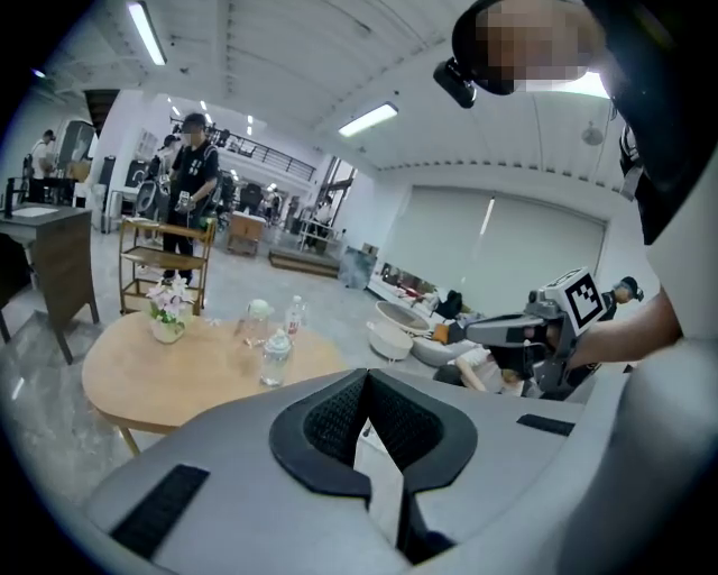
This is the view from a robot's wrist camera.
Input: what depth is point (401, 225) at
Tell me briefly.
Output: Maybe 3.4 meters.
Input: Of point (432, 206) and point (386, 341), which lies nearer to the camera? Tell me briefly.
Output: Point (386, 341) is closest.
Input: is point (348, 257) more distant from the lens than point (370, 307)
Yes or no?
Output: yes
Input: From the camera, how far is point (274, 365)? Tell me briefly.
Output: Looks like 0.4 meters.
Input: What depth would a depth sensor at the camera report for point (444, 340)? Tell me briefly.
Output: That's 1.9 meters.
Input: Now find how far point (386, 341) is from point (444, 340). Tell me briefly.
Output: Looks like 0.9 meters.
